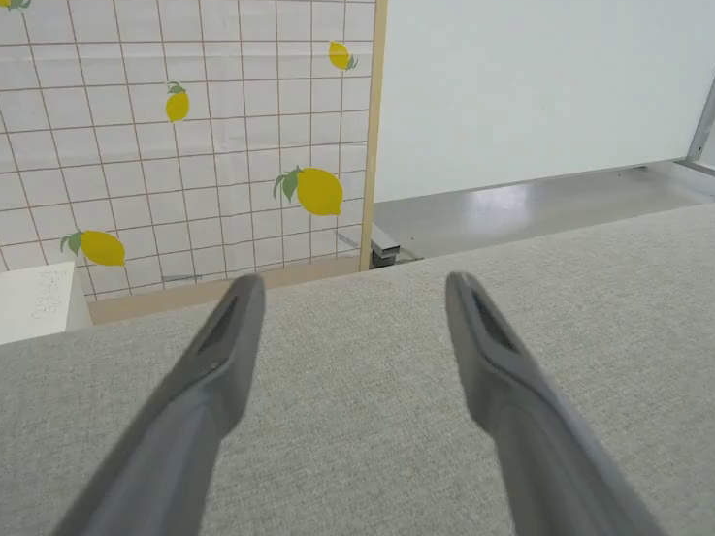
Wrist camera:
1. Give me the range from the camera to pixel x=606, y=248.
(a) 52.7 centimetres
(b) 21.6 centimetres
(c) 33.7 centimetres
(c)
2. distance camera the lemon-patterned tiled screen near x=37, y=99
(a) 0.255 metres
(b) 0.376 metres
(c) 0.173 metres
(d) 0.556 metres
(d)
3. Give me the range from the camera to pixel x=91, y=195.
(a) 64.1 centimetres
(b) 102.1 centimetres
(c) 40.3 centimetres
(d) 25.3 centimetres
(a)
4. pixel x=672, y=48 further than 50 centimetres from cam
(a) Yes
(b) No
(a)
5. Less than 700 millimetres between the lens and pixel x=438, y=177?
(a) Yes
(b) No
(b)
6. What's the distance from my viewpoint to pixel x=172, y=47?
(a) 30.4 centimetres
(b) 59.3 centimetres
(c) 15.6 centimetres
(b)
